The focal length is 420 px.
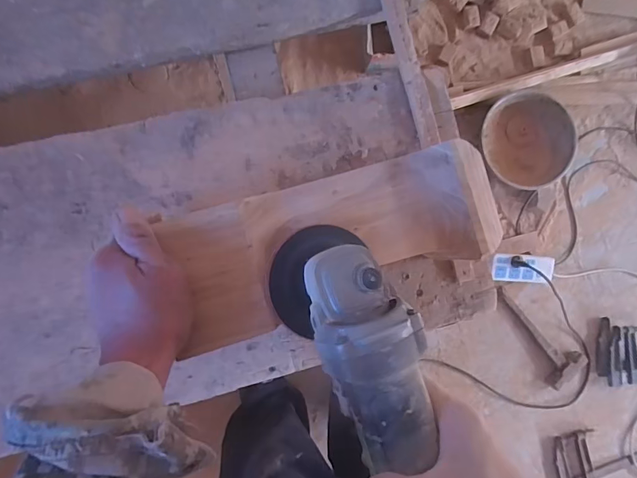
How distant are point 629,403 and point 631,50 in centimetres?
106.1

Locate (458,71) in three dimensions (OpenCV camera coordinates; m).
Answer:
(0.404, -0.483, 1.203)

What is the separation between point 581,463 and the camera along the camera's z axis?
1.267 m

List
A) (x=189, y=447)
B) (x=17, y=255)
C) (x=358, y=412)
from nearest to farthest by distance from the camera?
(x=189, y=447), (x=358, y=412), (x=17, y=255)

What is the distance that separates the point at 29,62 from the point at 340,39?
927 millimetres

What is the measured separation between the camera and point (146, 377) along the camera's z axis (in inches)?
10.81

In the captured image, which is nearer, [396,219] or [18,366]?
[396,219]

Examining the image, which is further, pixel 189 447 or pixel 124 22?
pixel 124 22

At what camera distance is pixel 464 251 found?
377 mm

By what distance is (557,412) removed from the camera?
1262 millimetres

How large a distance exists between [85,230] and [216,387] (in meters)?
0.214

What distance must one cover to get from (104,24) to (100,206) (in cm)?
19.0

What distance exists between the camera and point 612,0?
4.176 feet

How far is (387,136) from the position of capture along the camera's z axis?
481 millimetres

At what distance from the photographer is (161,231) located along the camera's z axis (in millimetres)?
333

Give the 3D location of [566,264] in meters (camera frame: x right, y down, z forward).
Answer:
(0.748, 0.077, 1.261)

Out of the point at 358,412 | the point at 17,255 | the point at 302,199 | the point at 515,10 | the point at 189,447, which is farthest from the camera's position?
the point at 515,10

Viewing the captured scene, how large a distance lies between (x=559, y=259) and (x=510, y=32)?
2.233ft

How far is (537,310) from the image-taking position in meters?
1.239

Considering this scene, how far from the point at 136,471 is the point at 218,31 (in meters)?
0.424

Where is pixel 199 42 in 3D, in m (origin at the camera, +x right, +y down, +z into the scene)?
(-0.130, -0.215, 0.456)

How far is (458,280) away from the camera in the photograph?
48.2 centimetres

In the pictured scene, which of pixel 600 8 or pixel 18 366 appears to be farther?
pixel 600 8
